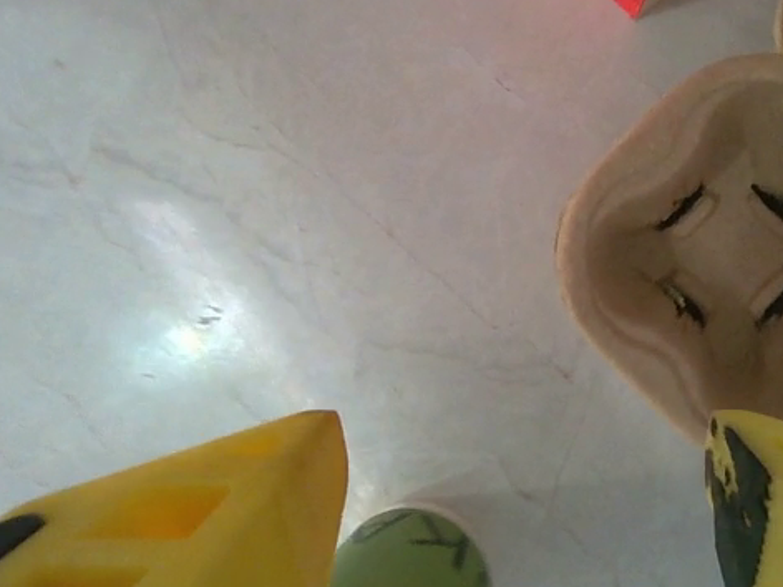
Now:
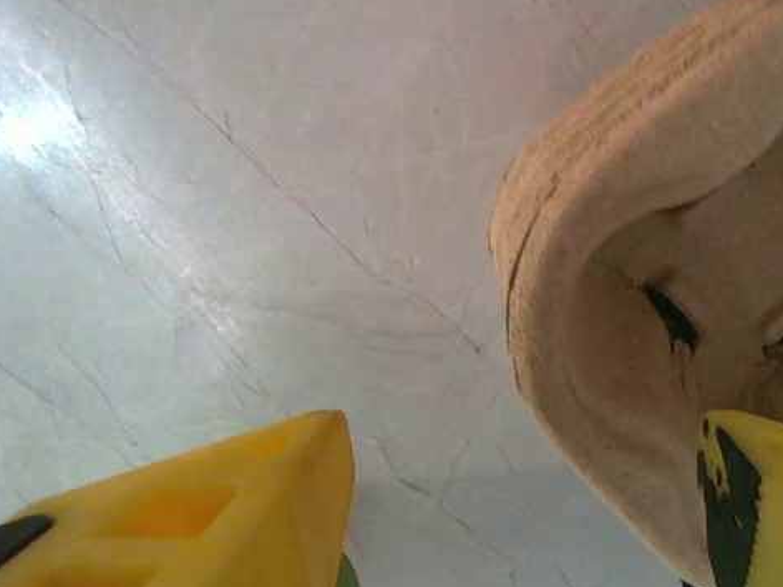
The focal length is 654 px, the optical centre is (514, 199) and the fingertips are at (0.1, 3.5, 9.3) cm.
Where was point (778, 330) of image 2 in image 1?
[760, 305]
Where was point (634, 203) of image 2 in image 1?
[613, 194]
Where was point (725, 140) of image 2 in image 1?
[660, 154]
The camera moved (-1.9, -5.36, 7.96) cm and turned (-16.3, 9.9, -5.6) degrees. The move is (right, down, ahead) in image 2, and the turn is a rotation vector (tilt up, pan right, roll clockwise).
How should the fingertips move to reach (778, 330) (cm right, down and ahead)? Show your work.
Match in image 1: (760, 305)
Lens distortion: small
Corrected for the turn = (760, 305) rotated by (16.3, -9.9, 5.6) degrees = (634, 134)
Disparity in y = 134 - 330 = -196 px
Pixels from centre = 134 - 199 = -65 px
Depth = (focal length · move down - pixels from centre · move ahead) / disparity = (654 · (-5.36) - (-65) · 7.96) / (-196) = (-3505.44 - (-517.4)) / (-196) = -2988.04 / (-196) = 15.2 cm
Right of the camera = (x - centre x) · depth / focal length = (778 - 514) · 15.2 / 654 = 6.1 cm
Down from the camera = (y - centre y) · depth / focal length = (330 - 199) · 15.2 / 654 = 3.0 cm
Offset = (right, down, depth) - fingertips = (6.1, 3.0, 15.2) - (0.1, 3.5, 9.3) = (6.0, -0.5, 5.9) cm
Would the fingertips close on that exact spot? no
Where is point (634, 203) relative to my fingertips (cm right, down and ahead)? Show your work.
Match in image 1: (613, 194)
Lens distortion: small
Corrected for the turn = (613, 194) rotated by (16.3, -9.9, 5.6) degrees = (510, 8)
Disparity in y = 8 - 203 = -195 px
Pixels from centre = 8 - 199 = -191 px
Depth = (focal length · move down - pixels from centre · move ahead) / disparity = (654 · (-5.36) - (-191) · 7.96) / (-195) = (-3505.44 - (-1520.36)) / (-195) = -1985.08 / (-195) = 10.2 cm
Right of the camera = (x - centre x) · depth / focal length = (634 - 514) · 10.2 / 654 = 1.9 cm
Down from the camera = (y - centre y) · depth / focal length = (203 - 199) · 10.2 / 654 = 0.1 cm
Offset = (right, down, depth) - fingertips = (1.9, 0.1, 10.2) - (0.1, 3.5, 9.3) = (1.8, -3.4, 0.9) cm
Would the fingertips close on that exact spot? no
